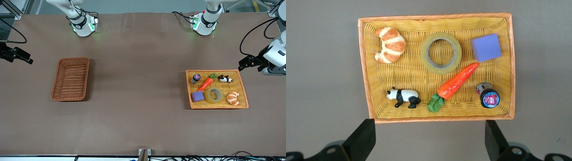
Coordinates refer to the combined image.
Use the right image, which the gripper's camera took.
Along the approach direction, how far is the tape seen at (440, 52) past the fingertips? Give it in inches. About 15.3 in
